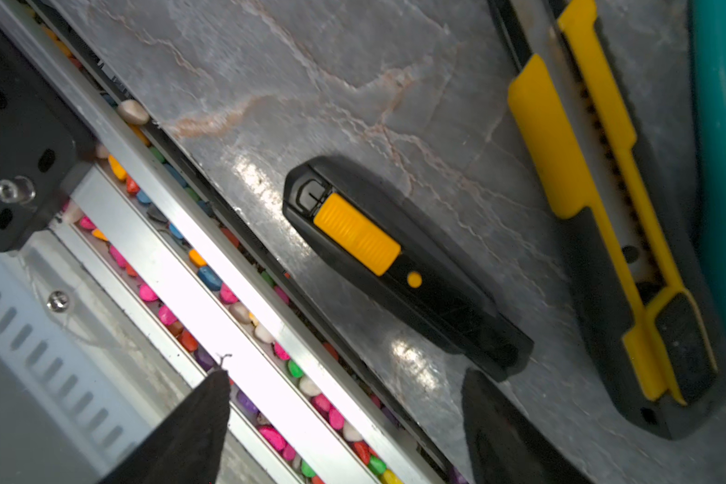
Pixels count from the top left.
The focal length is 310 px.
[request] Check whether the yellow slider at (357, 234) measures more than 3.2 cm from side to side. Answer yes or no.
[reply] No.
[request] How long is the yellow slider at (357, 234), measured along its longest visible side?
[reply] Approx. 3.1 cm.
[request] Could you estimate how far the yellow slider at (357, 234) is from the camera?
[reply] Approx. 11.1 cm.
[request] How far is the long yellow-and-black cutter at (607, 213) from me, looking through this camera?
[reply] Approx. 10.2 cm.
